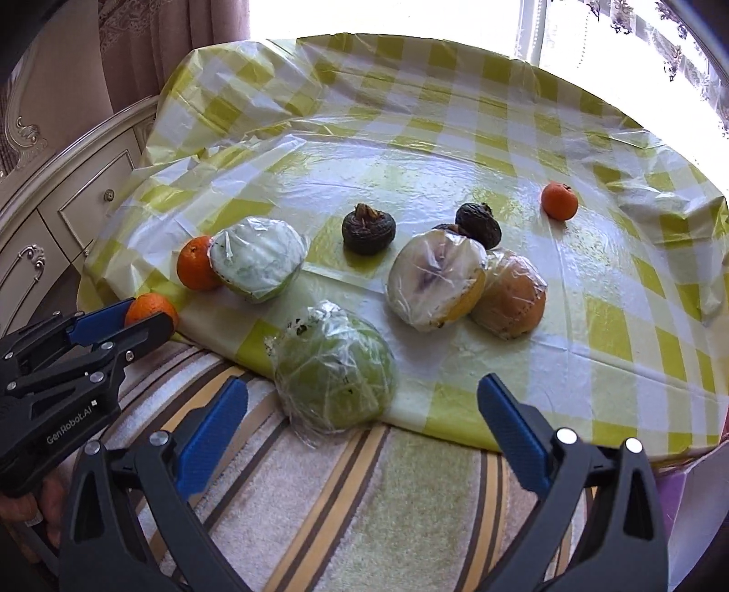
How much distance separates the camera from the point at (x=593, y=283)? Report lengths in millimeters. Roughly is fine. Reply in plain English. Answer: The camera is 194 millimetres from the point at (x=593, y=283).
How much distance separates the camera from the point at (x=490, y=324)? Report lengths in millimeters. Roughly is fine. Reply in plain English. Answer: The camera is 159 millimetres from the point at (x=490, y=324).
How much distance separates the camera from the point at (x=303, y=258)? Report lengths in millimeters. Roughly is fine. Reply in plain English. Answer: The camera is 165 millimetres from the point at (x=303, y=258).
